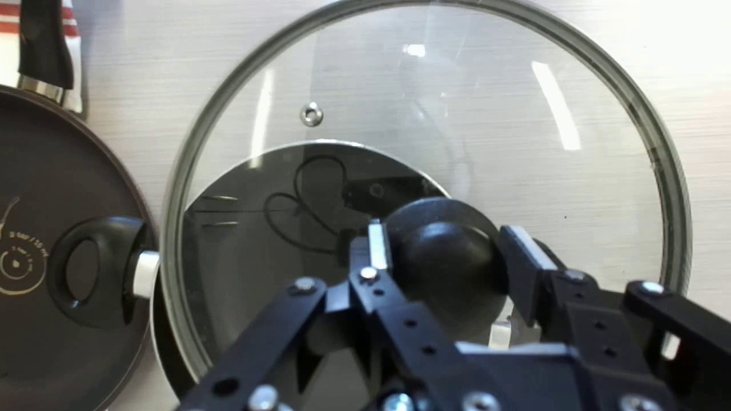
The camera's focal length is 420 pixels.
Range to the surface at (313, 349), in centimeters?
11.4 cm
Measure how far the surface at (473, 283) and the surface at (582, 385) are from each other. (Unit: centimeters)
7.2 cm
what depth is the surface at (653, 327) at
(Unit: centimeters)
11.3 cm
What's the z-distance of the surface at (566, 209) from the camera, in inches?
16.6 in
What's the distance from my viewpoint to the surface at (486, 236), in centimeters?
16.1 cm
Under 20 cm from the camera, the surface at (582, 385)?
yes
